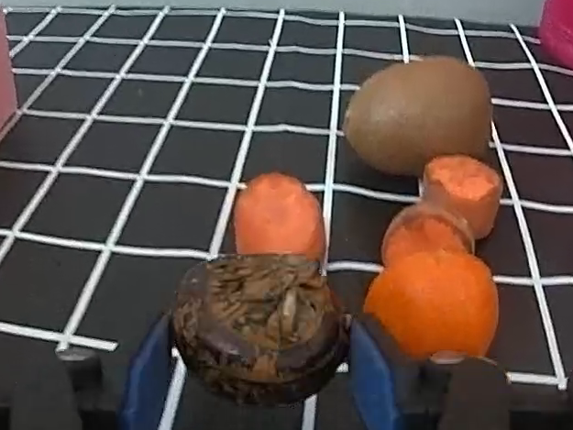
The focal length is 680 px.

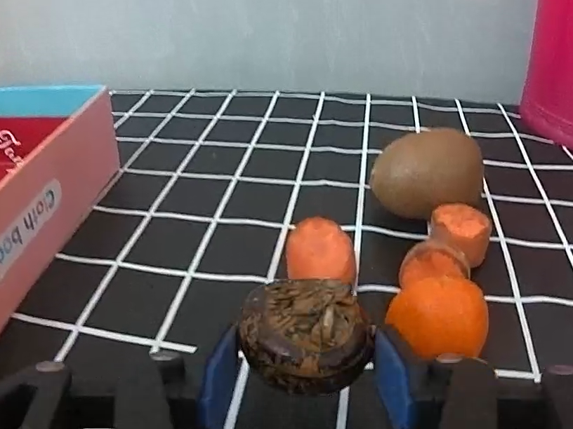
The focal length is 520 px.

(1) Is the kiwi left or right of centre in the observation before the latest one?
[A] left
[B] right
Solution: B
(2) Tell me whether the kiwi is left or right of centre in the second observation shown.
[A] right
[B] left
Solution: A
